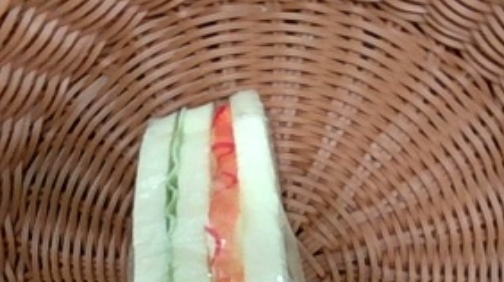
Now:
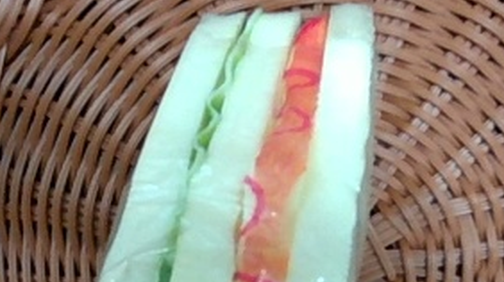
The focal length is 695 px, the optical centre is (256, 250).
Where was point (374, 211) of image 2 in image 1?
[299, 231]
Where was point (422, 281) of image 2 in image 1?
[343, 273]
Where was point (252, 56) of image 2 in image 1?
[189, 147]
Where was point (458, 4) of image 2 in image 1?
[331, 75]
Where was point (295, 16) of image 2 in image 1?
[215, 113]
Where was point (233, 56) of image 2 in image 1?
[176, 149]
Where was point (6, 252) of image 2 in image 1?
out of view
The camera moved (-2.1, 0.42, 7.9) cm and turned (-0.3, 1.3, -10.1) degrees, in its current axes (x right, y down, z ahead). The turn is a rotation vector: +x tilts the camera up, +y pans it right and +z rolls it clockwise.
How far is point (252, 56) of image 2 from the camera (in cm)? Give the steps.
Match in image 1: (189, 147)
Lens distortion: small
With the camera's turn undone = (189, 147) rotated by (0.3, -1.3, 10.1) degrees = (193, 131)
Disparity in y = 131 - 56 = 75 px
Pixels from centre = 131 - 250 = -119 px
Depth = (focal length · move down - pixels from centre · move ahead) / disparity = (695 · 0.42 - (-119) · 7.9) / 75 = (291.9 - (-940.1)) / 75 = 1232 / 75 = 16.4 cm
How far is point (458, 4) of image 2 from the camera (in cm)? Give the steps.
Match in image 1: (331, 75)
Lens distortion: small
With the camera's turn undone = (331, 75) rotated by (0.3, -1.3, 10.1) degrees = (345, 86)
Disparity in x = 345 - 458 = -113 px
Pixels from centre = 345 - 256 = 89 px
Depth = (focal length · move right - pixels from centre · move ahead) / disparity = (695 · (-2.1) - 89 · 7.9) / (-113) = (-1459.5 - 703.1) / (-113) = -2162.6 / (-113) = 19.1 cm
